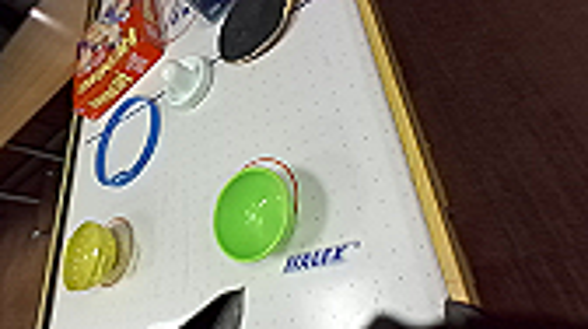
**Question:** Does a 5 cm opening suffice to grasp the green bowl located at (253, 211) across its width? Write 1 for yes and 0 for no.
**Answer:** 0

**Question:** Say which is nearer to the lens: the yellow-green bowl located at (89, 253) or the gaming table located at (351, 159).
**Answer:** the gaming table

